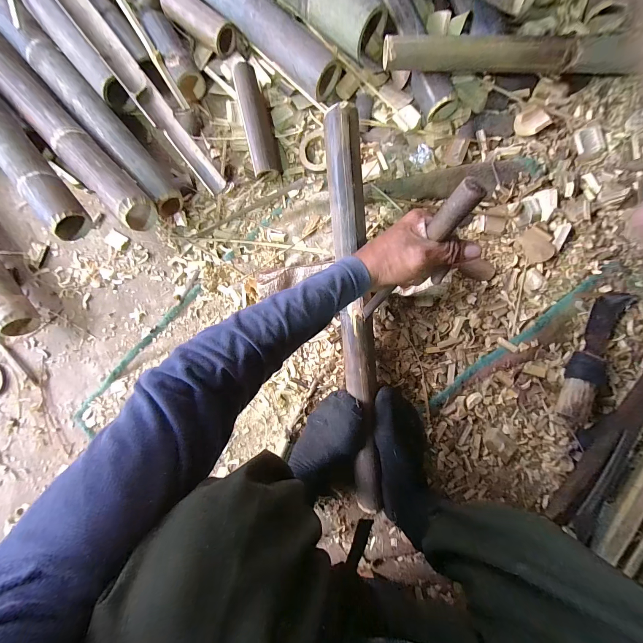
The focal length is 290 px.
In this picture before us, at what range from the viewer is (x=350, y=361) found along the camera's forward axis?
1.598ft

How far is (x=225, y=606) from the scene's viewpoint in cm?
12.8

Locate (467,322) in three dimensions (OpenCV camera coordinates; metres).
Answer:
(0.265, 0.001, 0.531)

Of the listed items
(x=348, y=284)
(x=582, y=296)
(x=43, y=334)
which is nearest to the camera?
(x=348, y=284)

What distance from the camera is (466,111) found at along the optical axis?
1.685 ft

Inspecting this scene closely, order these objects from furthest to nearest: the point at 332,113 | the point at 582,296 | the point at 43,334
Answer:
1. the point at 43,334
2. the point at 582,296
3. the point at 332,113

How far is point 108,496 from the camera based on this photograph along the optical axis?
16.4cm

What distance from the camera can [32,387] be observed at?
0.608 m

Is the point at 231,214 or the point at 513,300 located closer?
the point at 513,300

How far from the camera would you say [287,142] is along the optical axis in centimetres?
56.6

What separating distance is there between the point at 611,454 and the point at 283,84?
872 mm

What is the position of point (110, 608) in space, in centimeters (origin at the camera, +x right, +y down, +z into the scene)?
(-8.9, 12.1, 12.4)

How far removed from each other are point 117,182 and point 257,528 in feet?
1.789

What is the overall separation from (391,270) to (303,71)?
0.443 m

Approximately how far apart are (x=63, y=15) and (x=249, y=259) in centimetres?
55.3

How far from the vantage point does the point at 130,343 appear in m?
0.592

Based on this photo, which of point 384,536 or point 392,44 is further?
point 384,536

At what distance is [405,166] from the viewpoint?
53.6 centimetres

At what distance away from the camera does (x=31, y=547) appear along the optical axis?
0.459 feet

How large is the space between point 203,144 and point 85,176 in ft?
0.707

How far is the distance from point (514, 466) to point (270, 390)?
0.460 meters

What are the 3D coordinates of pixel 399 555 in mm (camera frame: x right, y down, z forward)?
(141, 422, 529)

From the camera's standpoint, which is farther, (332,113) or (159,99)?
(159,99)
